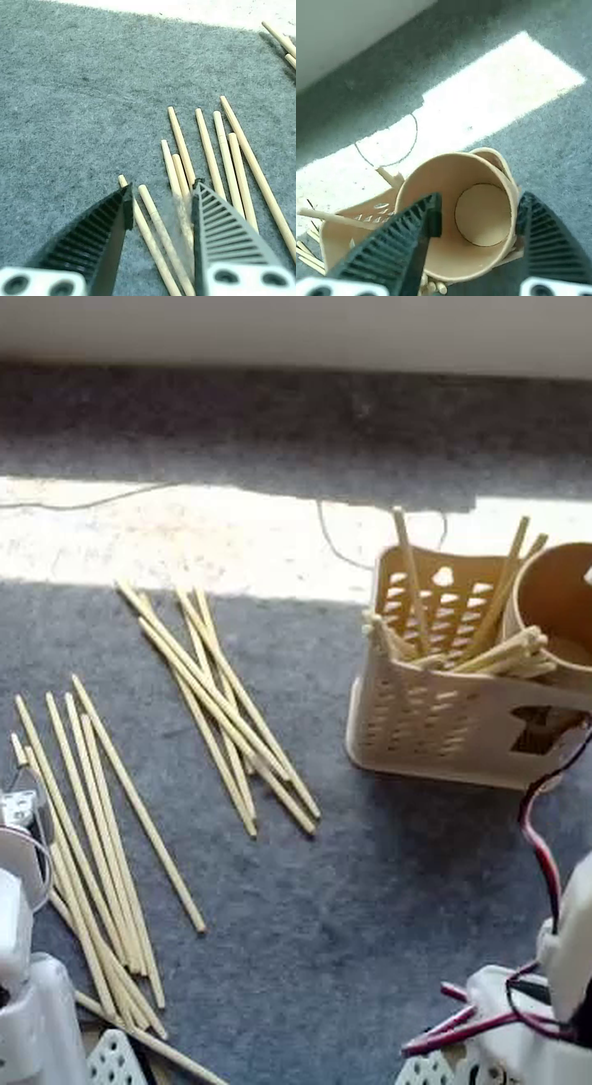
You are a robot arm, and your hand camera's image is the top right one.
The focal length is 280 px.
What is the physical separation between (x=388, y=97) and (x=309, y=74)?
0.145m

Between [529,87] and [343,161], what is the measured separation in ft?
0.939

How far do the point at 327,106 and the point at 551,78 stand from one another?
1.130ft

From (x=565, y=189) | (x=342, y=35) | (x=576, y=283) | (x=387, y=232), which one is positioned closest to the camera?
(x=576, y=283)

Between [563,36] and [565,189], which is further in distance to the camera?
[563,36]

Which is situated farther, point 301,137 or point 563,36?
point 301,137

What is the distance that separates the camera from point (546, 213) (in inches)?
4.28

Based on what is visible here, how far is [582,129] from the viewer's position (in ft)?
1.069

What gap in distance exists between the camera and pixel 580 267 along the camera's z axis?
0.267ft

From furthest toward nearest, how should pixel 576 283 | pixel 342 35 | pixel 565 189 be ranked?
pixel 342 35
pixel 565 189
pixel 576 283

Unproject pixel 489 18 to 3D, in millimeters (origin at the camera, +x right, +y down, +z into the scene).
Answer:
(67, -191, 410)

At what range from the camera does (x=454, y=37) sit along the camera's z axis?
0.421 meters

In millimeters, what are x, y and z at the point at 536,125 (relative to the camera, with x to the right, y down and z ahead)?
(117, -28, 345)

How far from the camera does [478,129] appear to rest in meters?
0.368

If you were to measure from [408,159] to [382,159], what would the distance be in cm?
4.0

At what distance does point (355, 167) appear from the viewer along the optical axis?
0.413 meters

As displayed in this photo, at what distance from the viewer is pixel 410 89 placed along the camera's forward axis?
421 mm

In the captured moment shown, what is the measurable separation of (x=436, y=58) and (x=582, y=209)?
0.288 m

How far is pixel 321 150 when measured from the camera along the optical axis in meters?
0.441

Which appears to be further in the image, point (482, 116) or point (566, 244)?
point (482, 116)

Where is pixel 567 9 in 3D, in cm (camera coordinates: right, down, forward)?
(16.8, -19.0, 37.3)

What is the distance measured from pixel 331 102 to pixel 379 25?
145mm

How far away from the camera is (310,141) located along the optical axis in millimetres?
454
